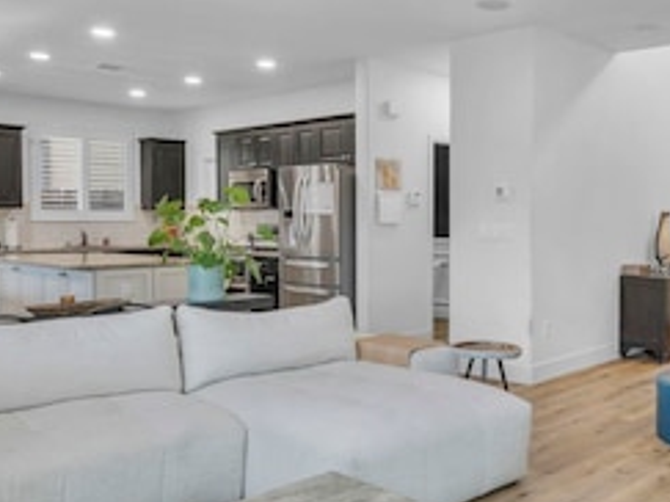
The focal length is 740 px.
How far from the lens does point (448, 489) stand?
3.03 metres

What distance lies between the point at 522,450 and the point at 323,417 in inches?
38.1

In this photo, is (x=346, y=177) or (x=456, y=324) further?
(x=346, y=177)

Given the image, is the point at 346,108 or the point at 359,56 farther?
the point at 346,108

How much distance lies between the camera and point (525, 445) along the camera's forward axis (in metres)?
3.29

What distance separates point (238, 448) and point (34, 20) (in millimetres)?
4005

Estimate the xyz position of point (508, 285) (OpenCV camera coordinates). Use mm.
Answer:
(1344, 260, 5431)

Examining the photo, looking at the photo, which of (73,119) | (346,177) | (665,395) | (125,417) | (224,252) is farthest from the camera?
(73,119)

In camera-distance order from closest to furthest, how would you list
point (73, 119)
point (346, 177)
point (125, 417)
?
point (125, 417) → point (346, 177) → point (73, 119)

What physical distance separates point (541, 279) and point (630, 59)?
2.27 meters

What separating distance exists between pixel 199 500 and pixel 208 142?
7.41m

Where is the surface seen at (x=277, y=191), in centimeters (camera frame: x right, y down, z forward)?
(-56, -66, 844)

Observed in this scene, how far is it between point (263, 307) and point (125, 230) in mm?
5455

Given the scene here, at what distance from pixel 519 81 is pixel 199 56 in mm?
2978

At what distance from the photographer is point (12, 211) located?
9172 mm

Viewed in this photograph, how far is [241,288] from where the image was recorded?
8.13 m

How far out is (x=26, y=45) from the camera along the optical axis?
6611 millimetres

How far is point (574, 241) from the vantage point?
557 centimetres

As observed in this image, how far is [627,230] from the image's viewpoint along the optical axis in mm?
6032

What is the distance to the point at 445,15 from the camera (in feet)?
16.7

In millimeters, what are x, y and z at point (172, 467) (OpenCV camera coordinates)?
(-576, 815, 2946)

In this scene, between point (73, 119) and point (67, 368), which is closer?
point (67, 368)

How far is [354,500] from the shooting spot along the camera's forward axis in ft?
7.58
